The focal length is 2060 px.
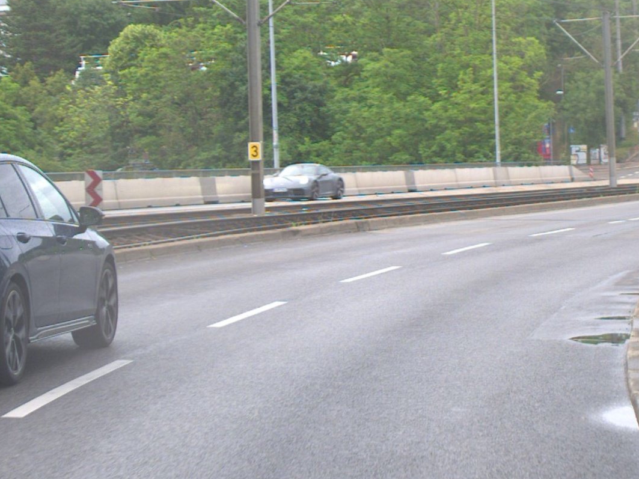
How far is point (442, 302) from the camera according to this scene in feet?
65.1

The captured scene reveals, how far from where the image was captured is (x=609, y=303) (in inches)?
769

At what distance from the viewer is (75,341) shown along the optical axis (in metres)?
14.5

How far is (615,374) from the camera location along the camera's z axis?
538 inches

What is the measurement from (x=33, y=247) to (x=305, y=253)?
1562 cm

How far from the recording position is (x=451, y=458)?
33.4ft

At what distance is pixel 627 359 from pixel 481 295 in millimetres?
5893

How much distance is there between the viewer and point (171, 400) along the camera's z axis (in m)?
12.1

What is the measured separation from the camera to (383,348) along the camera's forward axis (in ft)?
50.3

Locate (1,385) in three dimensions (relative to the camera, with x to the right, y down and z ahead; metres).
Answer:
(-1.88, 0.86, 12.17)

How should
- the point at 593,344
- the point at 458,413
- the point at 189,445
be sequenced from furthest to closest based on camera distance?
1. the point at 593,344
2. the point at 458,413
3. the point at 189,445

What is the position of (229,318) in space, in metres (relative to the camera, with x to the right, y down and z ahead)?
(-0.80, 0.69, 18.29)

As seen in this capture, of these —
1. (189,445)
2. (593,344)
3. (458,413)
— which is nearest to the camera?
(189,445)

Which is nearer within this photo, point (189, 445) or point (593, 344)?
point (189, 445)

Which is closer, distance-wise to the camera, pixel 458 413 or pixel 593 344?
pixel 458 413

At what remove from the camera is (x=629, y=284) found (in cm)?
2210

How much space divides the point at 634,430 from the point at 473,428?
0.85m

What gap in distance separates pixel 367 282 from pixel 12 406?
11.0 meters

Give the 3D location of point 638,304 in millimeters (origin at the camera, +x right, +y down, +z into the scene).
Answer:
(2985, 601, 19482)

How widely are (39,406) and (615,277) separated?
41.0 ft

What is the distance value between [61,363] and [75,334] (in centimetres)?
44

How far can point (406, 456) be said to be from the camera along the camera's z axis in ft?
33.2
